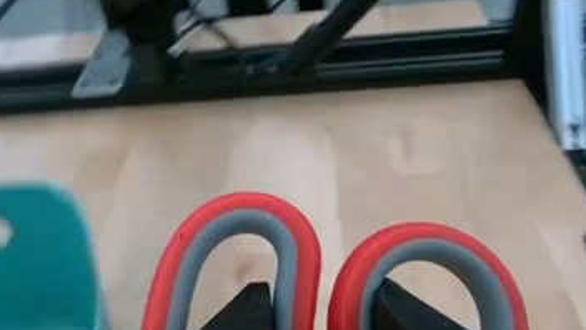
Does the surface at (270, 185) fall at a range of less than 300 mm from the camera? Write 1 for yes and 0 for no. 0
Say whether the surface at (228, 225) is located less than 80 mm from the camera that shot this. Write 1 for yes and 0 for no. 0
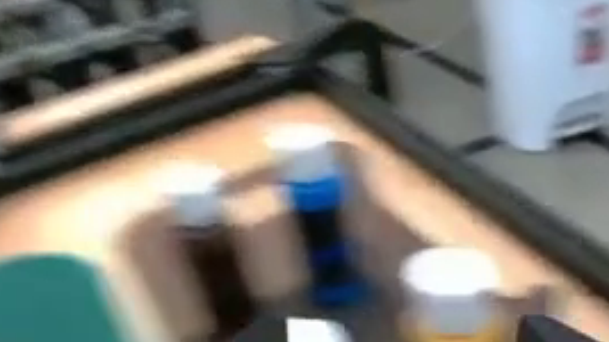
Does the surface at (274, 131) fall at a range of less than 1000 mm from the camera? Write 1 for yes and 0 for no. 1
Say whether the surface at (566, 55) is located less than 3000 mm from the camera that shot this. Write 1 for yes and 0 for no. 1
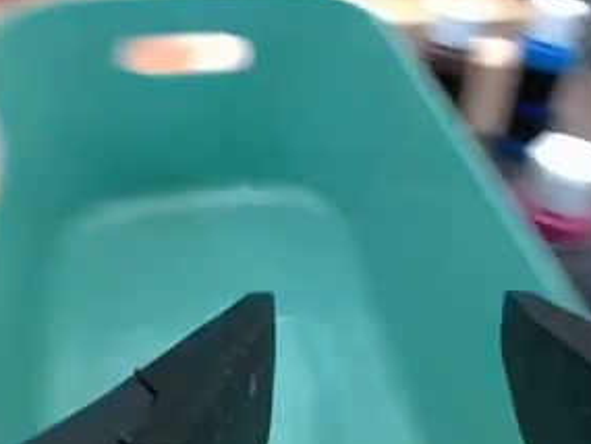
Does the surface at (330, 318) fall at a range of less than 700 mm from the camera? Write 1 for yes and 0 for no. 1
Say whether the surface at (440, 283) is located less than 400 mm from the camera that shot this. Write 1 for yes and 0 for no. 1
